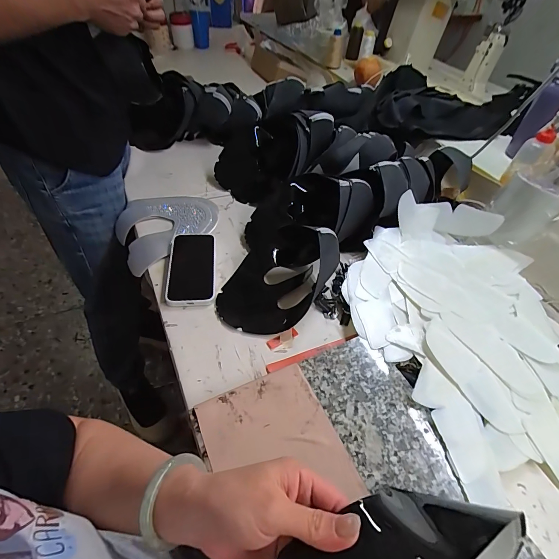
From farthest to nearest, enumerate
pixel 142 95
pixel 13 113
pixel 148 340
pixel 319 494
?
1. pixel 148 340
2. pixel 142 95
3. pixel 13 113
4. pixel 319 494

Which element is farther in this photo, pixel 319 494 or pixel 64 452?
pixel 64 452

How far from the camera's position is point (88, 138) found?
0.55m

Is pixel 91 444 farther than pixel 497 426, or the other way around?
pixel 497 426

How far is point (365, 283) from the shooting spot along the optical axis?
0.56 m

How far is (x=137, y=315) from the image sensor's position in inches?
33.30

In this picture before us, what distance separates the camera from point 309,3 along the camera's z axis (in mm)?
1835

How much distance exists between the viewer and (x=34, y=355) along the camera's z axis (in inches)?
48.55

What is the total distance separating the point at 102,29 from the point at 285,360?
1.999ft

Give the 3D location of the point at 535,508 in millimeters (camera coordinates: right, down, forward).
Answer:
(295, 264, 380)

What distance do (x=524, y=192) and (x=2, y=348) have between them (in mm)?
1682

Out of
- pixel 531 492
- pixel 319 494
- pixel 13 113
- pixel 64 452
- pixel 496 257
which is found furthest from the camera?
pixel 496 257

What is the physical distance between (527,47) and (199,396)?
1.31m

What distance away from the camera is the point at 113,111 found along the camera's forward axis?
1.972 feet

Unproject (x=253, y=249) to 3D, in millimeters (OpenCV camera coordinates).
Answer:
(-49, -58, 630)

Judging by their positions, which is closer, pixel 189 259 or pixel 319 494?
pixel 319 494

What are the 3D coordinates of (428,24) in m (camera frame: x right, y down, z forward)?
(0.502, -0.862, 1.114)

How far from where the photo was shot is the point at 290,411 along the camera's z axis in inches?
16.36

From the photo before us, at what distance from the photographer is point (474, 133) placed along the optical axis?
2.866 ft

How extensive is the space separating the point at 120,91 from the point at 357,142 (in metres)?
0.51

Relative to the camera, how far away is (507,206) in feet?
1.93

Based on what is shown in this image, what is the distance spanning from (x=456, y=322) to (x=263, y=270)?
32.6 cm

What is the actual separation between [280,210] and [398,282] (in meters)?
0.27
